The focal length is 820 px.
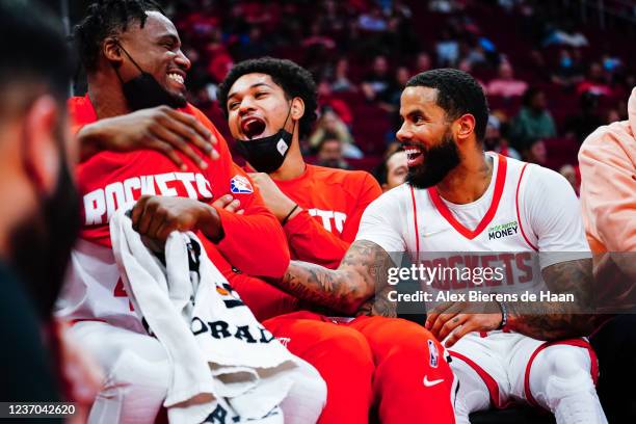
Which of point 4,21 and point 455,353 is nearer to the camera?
point 4,21

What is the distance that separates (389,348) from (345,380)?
0.20m

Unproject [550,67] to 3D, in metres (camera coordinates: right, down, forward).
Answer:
(3.73, -2.33, 13.18)

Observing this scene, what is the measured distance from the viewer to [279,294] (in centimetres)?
278

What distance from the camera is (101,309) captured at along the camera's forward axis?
219 cm

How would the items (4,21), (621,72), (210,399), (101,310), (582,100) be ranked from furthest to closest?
1. (621,72)
2. (582,100)
3. (101,310)
4. (210,399)
5. (4,21)

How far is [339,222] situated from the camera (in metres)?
3.19

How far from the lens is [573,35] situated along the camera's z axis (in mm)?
14117

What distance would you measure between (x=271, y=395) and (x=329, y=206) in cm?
140

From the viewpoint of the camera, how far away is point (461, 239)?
2754mm

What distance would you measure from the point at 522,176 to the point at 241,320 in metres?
1.23

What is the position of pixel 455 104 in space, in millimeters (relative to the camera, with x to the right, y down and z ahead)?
(493, -385, 2943)

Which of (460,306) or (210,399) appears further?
(460,306)

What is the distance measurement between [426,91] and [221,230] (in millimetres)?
1104

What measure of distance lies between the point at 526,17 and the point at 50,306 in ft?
48.8

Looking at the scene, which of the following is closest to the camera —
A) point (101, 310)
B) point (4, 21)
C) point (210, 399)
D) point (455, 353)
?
point (4, 21)

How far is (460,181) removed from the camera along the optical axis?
9.45ft

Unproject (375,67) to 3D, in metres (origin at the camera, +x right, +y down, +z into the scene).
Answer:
(0.78, -1.95, 11.05)

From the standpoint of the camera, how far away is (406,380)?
7.51ft

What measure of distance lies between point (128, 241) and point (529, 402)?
1342 mm

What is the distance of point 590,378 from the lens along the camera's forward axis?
239 cm

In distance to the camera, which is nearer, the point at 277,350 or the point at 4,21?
the point at 4,21

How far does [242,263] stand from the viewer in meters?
2.30
